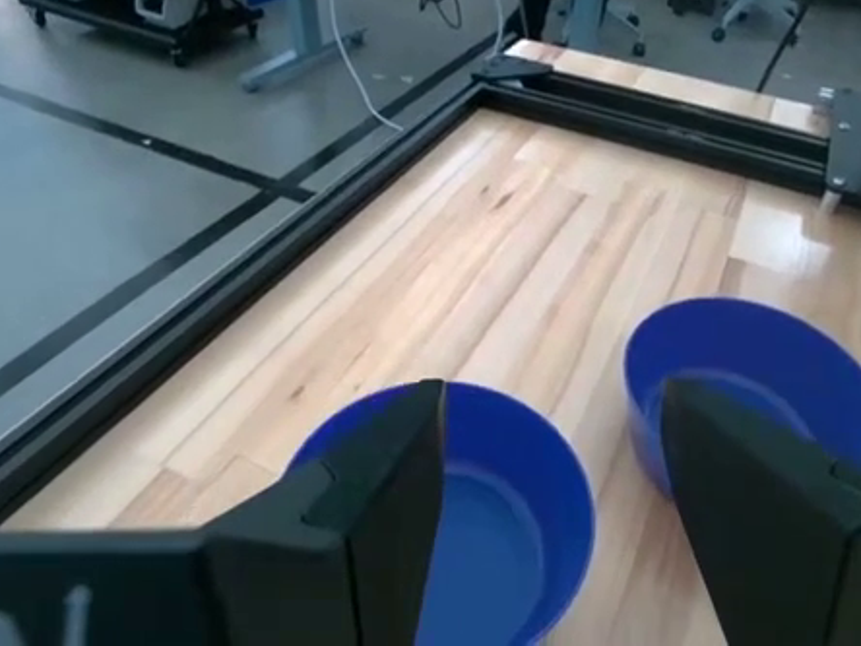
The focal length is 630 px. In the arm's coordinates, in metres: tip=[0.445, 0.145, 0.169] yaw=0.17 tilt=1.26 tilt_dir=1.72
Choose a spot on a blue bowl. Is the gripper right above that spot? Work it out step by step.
Blue bowl: at (516, 530)
Spot straight below the gripper: below the image
Gap right in the image ≈ 0.007 m
Gap up in the image ≈ 0.083 m
Image right, in the arm's axes = (cos(yaw), sin(yaw)) = (cos(0.17), sin(0.17)) = (0.986, 0.169)
Image up, in the arm's axes = (-sin(yaw), cos(yaw)) = (-0.169, 0.986)
Move = gap right × image right + gap up × image up = 0.007 × (0.986, 0.169) + 0.083 × (-0.169, 0.986) = (-0.007, 0.083) m
New position = tip + move = (0.445, 0.145) + (-0.007, 0.083) = (0.438, 0.228) m
Distance to move = √((-0.007)² + 0.083²) = 0.083 m
Lined up (within 0.02 m)? 0.083 ≥ 0.02, so no
